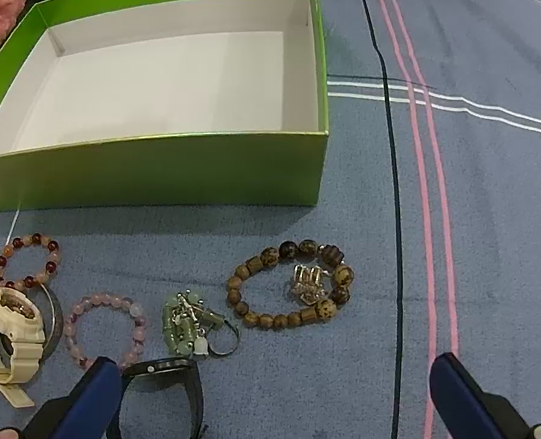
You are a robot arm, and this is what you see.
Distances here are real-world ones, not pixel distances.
Checking: how far is the point at (378, 402) from the point at (371, 4)? Reply in plain English.
distance from the point at (378, 402) to the point at (371, 4) is roughly 385 mm
Tell me how far into the scene the point at (19, 231) sits, measured from the camera. Reply in plain English.
The depth of the point at (19, 231) is 241 mm.
Which of the point at (532, 263) and the point at (435, 105) is at the front, depth-wise? Reply in plain English.
In the depth comparison of the point at (532, 263) and the point at (435, 105), the closer one is the point at (532, 263).
When you look at this photo, can you tell me which of the two, the point at (13, 73) or the point at (500, 427), is positioned farther away from the camera that took it? Reply in plain English.
Between the point at (13, 73) and the point at (500, 427), the greater distance from the camera belongs to the point at (13, 73).
Is it the point at (378, 402) or the point at (371, 4) that's closer to the camera? Reply in plain English.
Weighing the point at (378, 402) against the point at (371, 4) for camera distance, the nearer is the point at (378, 402).
